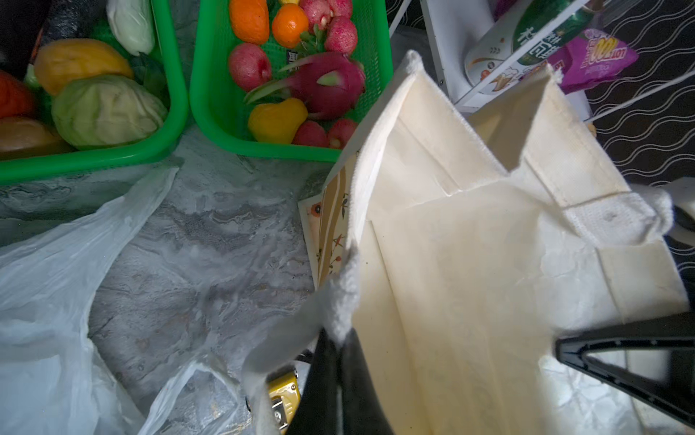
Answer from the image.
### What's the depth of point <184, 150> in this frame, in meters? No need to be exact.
That's 0.34 meters.

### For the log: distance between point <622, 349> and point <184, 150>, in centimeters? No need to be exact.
~47 centimeters

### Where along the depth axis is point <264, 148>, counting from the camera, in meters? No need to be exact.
0.29 meters or so.

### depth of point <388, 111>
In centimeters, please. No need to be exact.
It's about 10 centimeters away.

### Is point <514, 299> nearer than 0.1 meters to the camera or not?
No.

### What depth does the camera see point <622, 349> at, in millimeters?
Somewhere near 154 millimeters.

